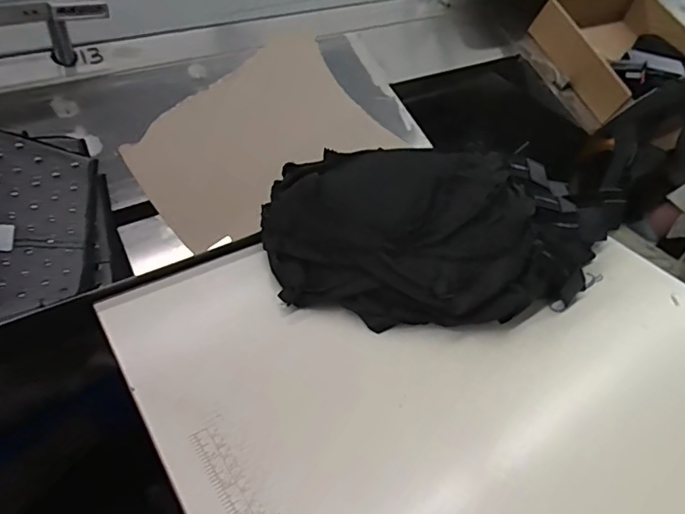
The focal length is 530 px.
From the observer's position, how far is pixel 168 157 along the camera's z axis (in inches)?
28.56

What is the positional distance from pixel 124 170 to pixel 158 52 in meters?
0.22

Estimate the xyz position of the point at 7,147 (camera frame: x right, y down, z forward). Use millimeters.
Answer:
(-374, -122, 589)

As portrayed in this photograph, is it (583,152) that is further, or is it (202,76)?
(583,152)

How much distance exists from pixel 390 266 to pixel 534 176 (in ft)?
0.76

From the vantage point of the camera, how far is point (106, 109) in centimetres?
73.2

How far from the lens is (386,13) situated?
3.391ft

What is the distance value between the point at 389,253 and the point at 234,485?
0.24 metres

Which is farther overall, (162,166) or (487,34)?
(487,34)

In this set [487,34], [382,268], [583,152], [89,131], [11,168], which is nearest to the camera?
[382,268]

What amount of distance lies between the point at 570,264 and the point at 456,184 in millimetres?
137

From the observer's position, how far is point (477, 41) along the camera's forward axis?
1.16 m

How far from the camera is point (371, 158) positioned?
599 millimetres

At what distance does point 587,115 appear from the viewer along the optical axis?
1080 mm

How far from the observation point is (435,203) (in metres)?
0.53

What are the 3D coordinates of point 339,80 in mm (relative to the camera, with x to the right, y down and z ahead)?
(-5, -301, 897)

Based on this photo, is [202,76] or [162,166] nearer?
[162,166]

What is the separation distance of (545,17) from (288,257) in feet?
3.01

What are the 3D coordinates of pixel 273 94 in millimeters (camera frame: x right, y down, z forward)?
(-108, -256, 830)

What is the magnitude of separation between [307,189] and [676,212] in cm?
121.2

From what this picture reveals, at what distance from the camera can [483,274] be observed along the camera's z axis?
49.3cm

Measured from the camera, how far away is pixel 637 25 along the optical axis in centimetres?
129.7

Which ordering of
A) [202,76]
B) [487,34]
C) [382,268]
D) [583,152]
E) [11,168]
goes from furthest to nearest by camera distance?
[583,152] → [487,34] → [202,76] → [11,168] → [382,268]
